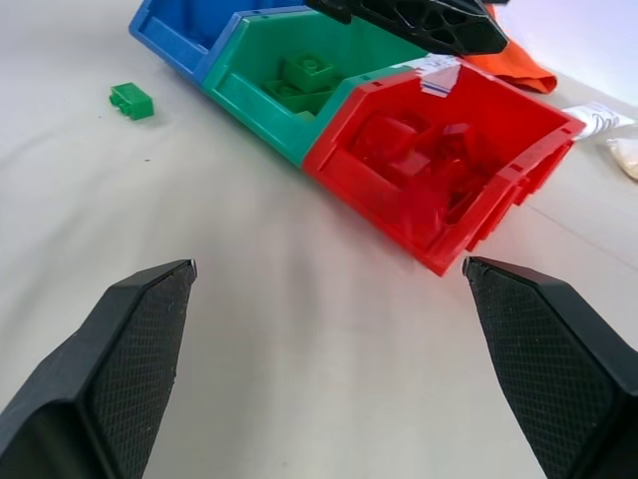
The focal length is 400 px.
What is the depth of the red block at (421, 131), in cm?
26.9
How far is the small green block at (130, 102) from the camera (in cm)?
33.3
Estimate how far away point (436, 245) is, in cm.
24.5
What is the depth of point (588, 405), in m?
0.06
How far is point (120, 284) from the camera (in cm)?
7.8
